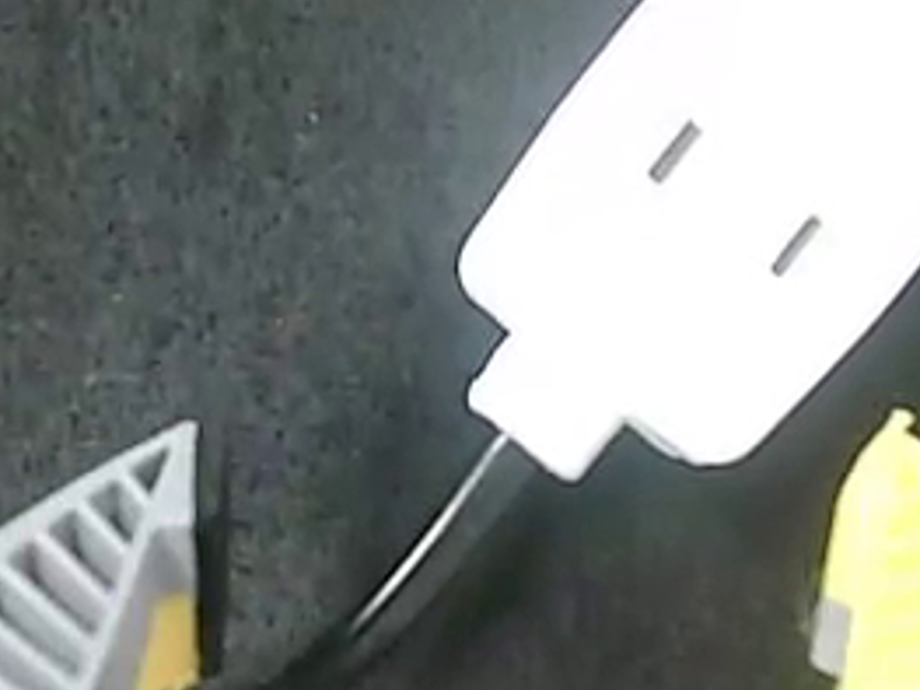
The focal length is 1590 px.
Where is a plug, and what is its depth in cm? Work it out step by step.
Position in the image: (855, 40)
Endpoints: (598, 54), (898, 289)
Span in the image = √((898 - 598)² + (289 - 54)²) = 381 px
Physical span ≈ 3.0 cm
Depth = focal length · physical span / span in the image = 1590 · 3.0 / 381 = 12.5 cm
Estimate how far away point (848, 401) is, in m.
0.144
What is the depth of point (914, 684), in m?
0.099
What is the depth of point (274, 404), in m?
0.148
